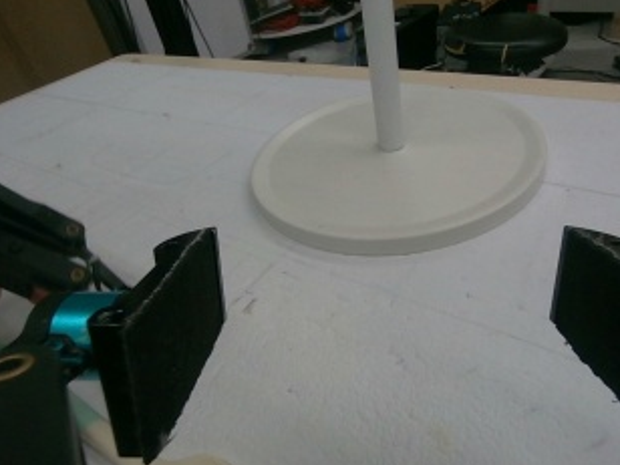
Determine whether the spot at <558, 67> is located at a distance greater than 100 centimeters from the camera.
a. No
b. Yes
b
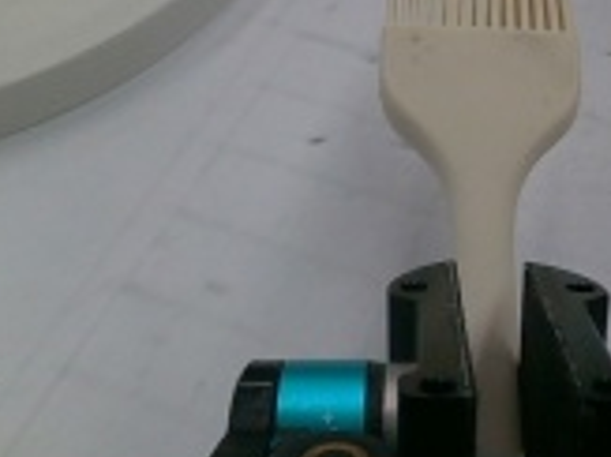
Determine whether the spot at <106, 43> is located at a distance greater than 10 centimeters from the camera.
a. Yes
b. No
a
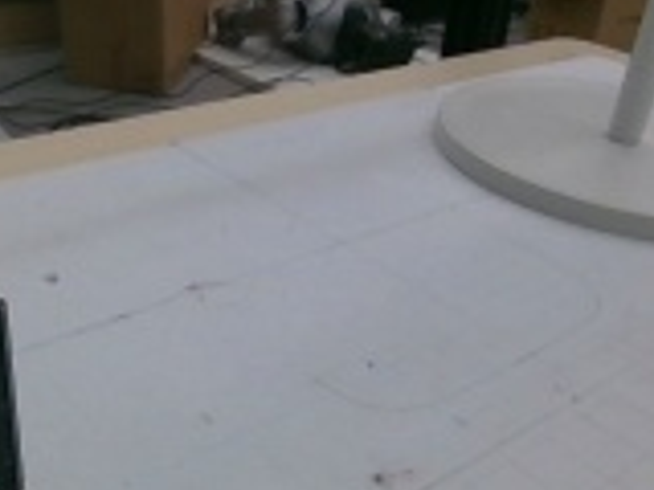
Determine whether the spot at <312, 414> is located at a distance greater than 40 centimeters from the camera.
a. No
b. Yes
a
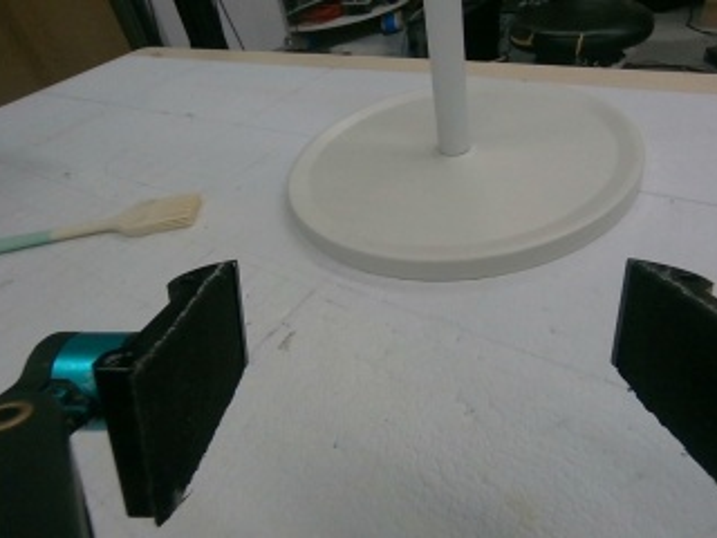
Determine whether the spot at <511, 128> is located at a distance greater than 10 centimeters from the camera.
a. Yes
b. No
a
